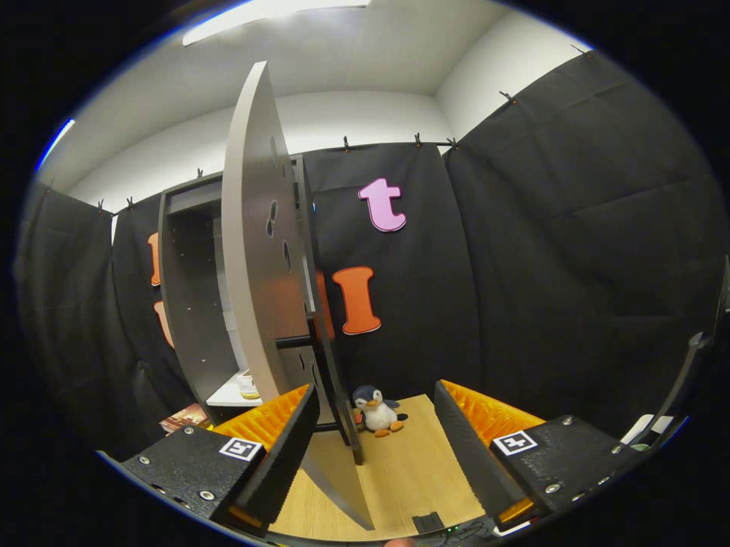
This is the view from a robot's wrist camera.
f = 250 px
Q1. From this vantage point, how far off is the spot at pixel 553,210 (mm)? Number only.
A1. 582

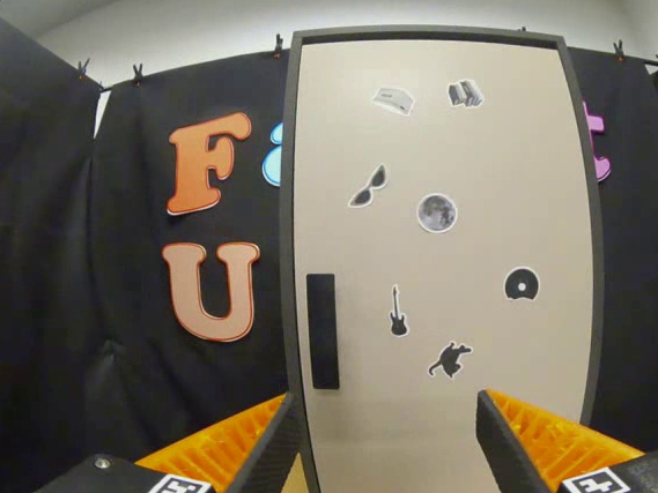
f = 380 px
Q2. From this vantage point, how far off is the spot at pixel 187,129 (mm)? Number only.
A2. 979

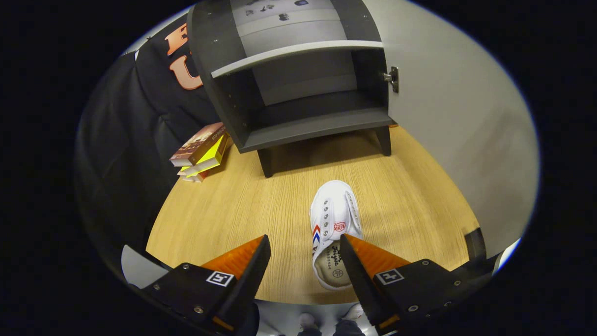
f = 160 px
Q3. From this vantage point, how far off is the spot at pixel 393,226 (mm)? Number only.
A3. 238

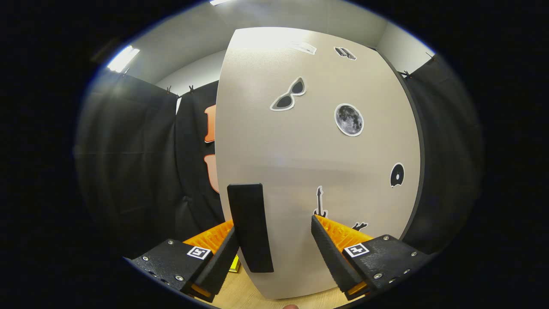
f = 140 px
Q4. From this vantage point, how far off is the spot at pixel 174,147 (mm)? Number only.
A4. 813

